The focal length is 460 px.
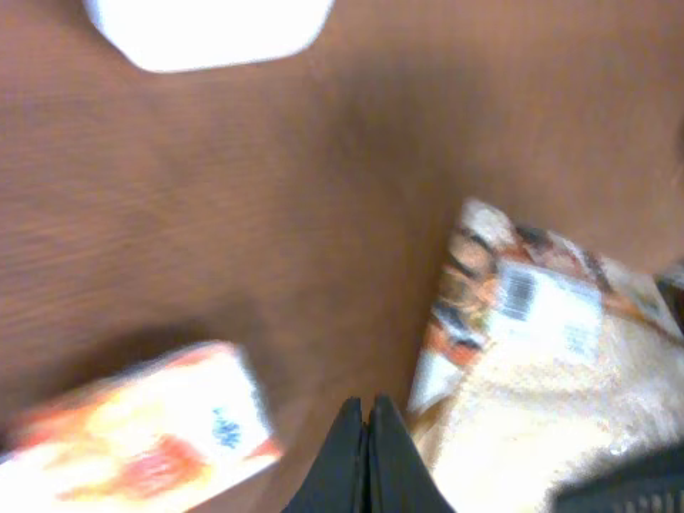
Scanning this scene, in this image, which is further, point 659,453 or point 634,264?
point 634,264

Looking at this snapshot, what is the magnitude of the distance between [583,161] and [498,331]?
0.581 feet

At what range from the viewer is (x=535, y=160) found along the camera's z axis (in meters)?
0.297

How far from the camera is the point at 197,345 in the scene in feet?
0.676

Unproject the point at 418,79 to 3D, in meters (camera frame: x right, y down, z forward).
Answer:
(0.044, -0.103, 0.266)

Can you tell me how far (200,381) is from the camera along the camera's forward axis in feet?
0.600

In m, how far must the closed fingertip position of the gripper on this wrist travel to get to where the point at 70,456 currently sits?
0.125

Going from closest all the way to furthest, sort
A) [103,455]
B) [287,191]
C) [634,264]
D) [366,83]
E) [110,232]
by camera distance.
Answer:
1. [103,455]
2. [110,232]
3. [287,191]
4. [366,83]
5. [634,264]

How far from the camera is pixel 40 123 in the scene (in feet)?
0.627

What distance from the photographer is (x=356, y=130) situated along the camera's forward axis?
24.7 centimetres

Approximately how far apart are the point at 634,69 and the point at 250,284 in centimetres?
34.5

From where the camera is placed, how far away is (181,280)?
0.206 meters

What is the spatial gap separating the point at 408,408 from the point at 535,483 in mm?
71

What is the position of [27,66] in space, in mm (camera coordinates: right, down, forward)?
(-125, -76, 191)

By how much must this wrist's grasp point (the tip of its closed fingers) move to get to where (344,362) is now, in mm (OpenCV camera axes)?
(-4, 19, 137)

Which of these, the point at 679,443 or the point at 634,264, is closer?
the point at 679,443

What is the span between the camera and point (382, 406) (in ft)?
0.287

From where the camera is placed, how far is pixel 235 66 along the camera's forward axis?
0.224 metres

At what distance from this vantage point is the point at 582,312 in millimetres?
211

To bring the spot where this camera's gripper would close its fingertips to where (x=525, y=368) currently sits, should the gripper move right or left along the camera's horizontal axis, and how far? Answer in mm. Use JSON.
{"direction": "right", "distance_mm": 78}

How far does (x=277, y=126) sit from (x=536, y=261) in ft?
0.472

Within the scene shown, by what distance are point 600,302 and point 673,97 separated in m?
0.269

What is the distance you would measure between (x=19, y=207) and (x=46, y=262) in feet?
0.077

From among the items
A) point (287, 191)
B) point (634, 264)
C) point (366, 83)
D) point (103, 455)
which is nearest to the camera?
point (103, 455)

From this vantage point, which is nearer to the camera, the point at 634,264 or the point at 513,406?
the point at 513,406

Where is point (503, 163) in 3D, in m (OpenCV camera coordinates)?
(0.102, -0.059, 0.286)

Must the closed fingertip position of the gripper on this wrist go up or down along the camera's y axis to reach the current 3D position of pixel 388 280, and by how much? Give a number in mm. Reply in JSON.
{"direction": "up", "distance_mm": 21}
